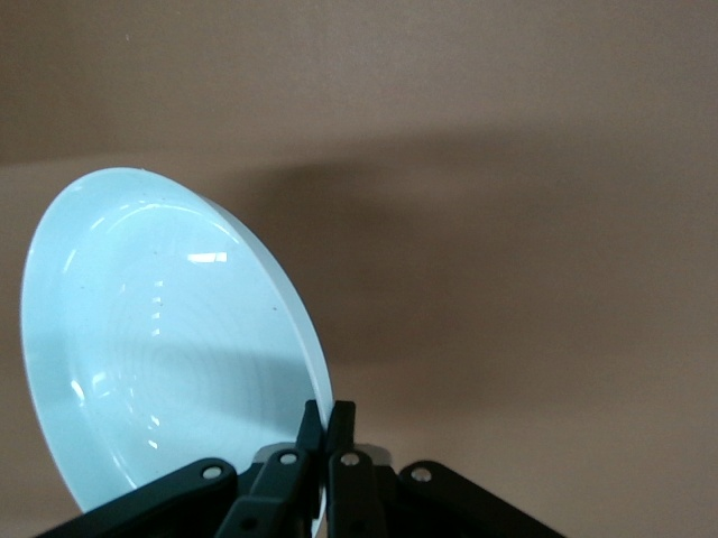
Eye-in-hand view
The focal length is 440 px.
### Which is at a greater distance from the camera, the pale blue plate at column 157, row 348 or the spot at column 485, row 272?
the spot at column 485, row 272

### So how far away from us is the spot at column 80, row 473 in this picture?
around 239 millimetres

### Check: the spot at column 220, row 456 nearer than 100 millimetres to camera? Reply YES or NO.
NO

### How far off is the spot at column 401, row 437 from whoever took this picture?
around 475 millimetres

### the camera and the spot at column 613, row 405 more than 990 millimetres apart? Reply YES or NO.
NO

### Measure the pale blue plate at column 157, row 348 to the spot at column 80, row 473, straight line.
around 87 millimetres

